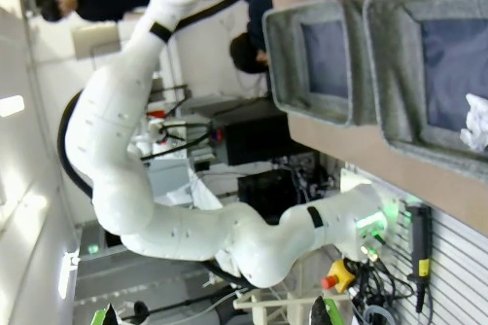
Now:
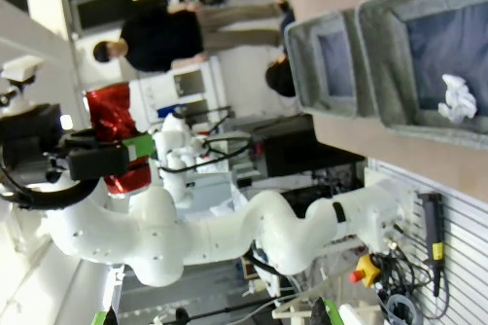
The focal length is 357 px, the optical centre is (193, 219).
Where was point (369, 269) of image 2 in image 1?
[343, 275]
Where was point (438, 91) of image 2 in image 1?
[453, 107]
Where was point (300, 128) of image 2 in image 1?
[264, 115]
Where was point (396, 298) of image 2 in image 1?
[373, 309]
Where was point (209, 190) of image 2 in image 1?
[165, 173]
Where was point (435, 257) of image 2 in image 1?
[421, 273]
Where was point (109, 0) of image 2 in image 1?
out of view
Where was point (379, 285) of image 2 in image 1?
[353, 291]
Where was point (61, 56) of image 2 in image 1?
[15, 36]
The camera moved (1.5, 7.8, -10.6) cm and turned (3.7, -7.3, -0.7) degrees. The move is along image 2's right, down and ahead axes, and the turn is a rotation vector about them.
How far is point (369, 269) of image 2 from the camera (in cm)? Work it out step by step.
In image 1: (343, 275)
Lens distortion: too large to triangulate
Depth ≈ 101.0 cm
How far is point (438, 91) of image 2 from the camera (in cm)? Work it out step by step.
In image 1: (453, 107)
Lens distortion: too large to triangulate
Depth ≈ 44.0 cm
